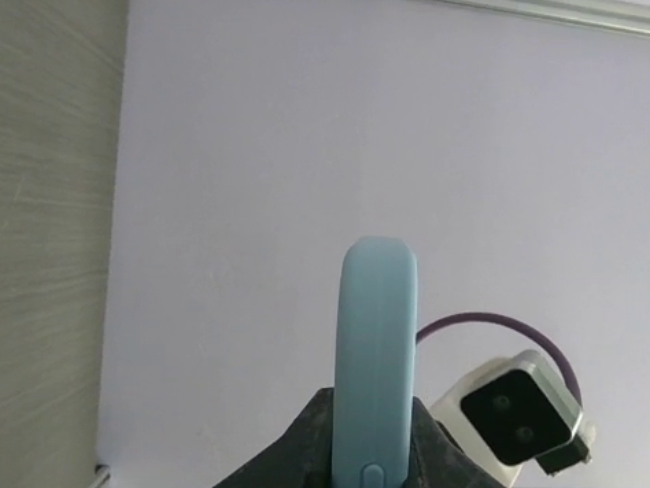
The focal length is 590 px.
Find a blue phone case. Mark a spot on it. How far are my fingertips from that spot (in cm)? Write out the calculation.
Where the fingertips would meet: pixel (360, 396), depth: about 14.9 cm
Blue phone case: pixel (379, 274), depth: about 9.7 cm
Forward = object depth - fingertip depth = 9.7 - 14.9 = -5.2 cm
Right of the fingertips: about 0.4 cm
Down from the fingertips: about -2.6 cm
Straight-line distance = sqrt(forward^2 + right^2 + down^2) = sqrt((-5.2)^2 + 0.4^2 + (-2.6)^2) = 5.8 cm
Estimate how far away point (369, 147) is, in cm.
83.3
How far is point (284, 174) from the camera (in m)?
0.83
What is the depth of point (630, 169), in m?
0.86
